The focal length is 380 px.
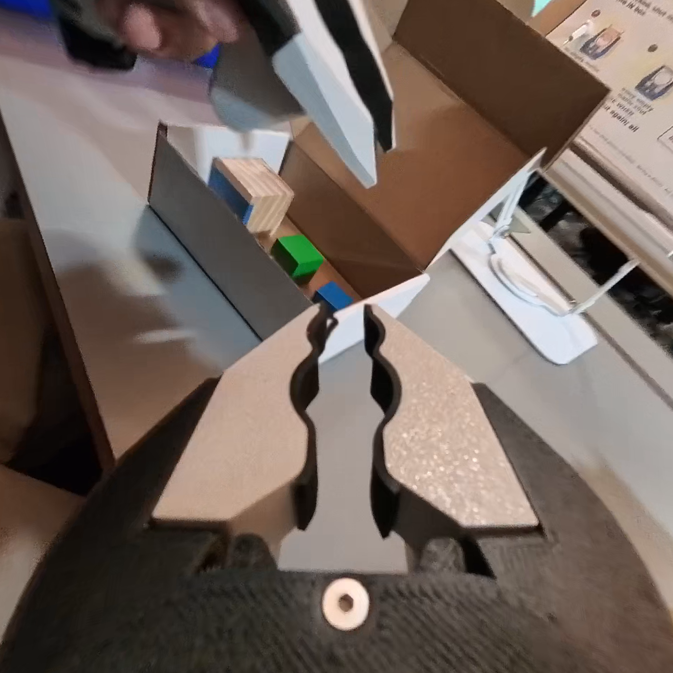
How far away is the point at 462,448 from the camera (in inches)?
2.98

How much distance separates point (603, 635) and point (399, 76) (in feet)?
1.066

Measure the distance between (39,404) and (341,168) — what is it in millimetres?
265

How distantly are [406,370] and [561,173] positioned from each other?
338 mm

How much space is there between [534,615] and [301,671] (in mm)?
30

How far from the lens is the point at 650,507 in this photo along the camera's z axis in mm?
307

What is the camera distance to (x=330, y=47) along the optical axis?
0.143 metres

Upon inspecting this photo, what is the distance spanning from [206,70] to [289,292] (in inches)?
14.67

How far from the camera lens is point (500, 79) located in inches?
9.78

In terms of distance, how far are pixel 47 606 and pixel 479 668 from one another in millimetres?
57

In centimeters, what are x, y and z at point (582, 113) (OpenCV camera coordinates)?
(14.8, -13.3, 22.6)

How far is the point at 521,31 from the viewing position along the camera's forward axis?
230mm

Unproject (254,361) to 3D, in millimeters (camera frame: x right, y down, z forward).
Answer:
(-21, 7, 101)

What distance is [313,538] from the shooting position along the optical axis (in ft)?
0.559

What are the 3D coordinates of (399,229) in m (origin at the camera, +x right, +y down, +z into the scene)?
(0.045, -0.075, 0.269)

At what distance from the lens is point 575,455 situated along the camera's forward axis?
0.998 ft

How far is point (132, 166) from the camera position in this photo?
10.65 inches
